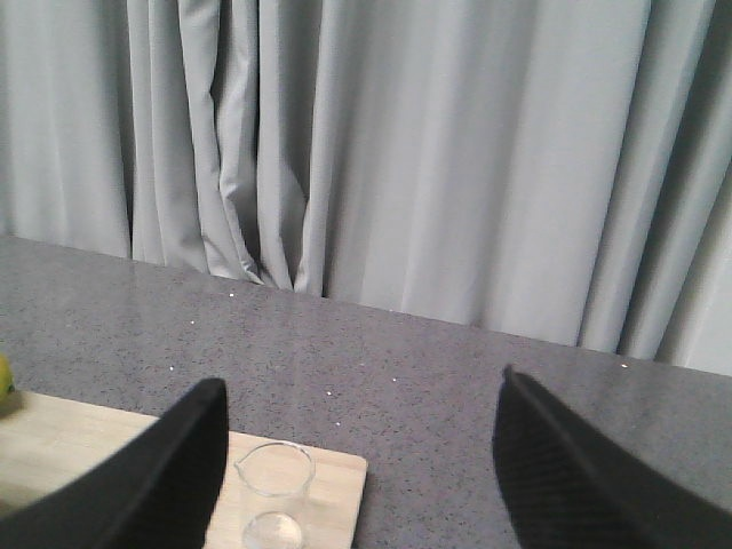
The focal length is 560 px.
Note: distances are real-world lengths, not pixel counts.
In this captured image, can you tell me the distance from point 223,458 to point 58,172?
2.663 ft

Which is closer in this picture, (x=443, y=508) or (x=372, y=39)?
(x=443, y=508)

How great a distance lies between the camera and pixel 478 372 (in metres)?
0.641

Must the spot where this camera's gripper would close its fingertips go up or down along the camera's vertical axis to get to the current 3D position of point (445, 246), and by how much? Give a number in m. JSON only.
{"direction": "up", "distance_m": 0.052}

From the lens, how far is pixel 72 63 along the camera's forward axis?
72.2 centimetres

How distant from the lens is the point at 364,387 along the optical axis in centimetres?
58.6

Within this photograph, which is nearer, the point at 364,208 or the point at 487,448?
the point at 487,448

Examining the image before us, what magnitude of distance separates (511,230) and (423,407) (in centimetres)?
26.9

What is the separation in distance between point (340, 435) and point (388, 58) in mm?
436

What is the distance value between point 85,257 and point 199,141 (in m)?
0.256

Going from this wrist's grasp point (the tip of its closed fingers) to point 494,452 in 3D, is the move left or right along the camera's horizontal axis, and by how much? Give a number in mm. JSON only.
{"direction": "right", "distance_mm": 26}

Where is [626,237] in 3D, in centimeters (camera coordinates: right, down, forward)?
(30.4, -3.0, 67.0)

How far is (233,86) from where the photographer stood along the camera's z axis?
0.680 m

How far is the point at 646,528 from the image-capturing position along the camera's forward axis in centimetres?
6.6

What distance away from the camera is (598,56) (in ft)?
1.997

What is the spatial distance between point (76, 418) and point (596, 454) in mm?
481

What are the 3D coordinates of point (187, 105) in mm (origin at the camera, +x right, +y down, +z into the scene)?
(-236, -201, 725)

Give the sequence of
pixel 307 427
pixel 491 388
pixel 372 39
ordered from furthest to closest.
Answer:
pixel 372 39
pixel 491 388
pixel 307 427

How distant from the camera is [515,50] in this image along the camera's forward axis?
0.639 metres

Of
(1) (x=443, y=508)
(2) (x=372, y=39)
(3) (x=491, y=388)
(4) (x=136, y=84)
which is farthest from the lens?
(4) (x=136, y=84)

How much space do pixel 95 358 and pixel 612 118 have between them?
60.7 centimetres

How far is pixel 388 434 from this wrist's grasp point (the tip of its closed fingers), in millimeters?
425

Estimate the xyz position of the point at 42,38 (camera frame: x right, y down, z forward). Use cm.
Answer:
(-42.6, -29.1, 73.4)

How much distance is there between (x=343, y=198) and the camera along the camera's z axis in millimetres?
741

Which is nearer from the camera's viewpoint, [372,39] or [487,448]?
[487,448]

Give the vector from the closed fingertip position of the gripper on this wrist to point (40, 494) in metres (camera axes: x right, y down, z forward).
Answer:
(-0.229, 0.129, 0.273)

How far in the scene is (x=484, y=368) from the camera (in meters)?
0.648
